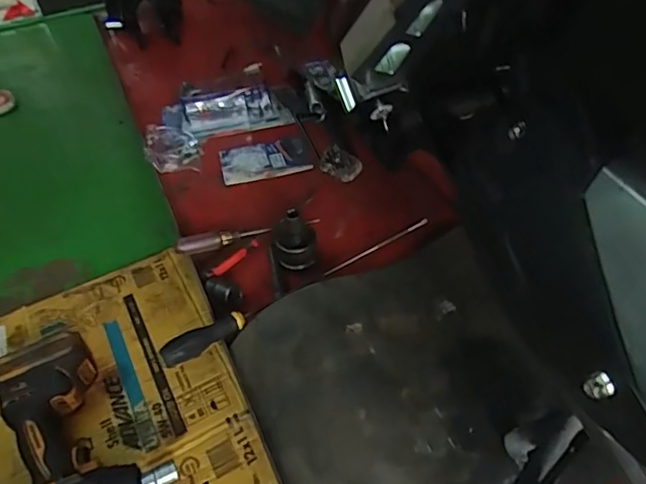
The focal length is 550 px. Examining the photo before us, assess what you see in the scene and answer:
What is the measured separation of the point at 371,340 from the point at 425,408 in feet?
0.296

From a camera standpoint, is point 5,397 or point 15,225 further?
point 15,225

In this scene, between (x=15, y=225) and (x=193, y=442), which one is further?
(x=15, y=225)

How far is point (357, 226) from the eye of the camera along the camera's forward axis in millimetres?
752

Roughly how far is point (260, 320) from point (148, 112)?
0.692 meters

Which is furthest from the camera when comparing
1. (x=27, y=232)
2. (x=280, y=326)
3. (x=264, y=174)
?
(x=27, y=232)

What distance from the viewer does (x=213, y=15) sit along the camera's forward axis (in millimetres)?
1276

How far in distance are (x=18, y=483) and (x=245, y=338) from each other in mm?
351

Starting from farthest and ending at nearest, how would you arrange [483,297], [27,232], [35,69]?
[35,69] > [27,232] > [483,297]

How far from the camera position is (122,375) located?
2.507ft

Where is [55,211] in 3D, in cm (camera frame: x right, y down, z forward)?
(-56.5, -6.4, 116.0)

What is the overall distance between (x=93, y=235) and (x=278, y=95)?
1.646 ft

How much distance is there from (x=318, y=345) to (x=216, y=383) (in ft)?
0.791

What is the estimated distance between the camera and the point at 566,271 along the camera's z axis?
24.5cm

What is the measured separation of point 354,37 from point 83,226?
1072 millimetres

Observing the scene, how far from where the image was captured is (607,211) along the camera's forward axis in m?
0.230

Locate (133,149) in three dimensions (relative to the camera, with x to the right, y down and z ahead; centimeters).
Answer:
(-45.6, -22.2, 132.5)

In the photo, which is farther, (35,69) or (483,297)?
(35,69)

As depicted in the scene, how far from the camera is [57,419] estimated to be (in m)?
0.688

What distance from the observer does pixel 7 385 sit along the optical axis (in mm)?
679

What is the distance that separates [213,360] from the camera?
77.4cm

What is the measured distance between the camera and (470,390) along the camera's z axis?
0.570 m

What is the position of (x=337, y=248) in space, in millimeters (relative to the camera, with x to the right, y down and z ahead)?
(19, 9, 736)
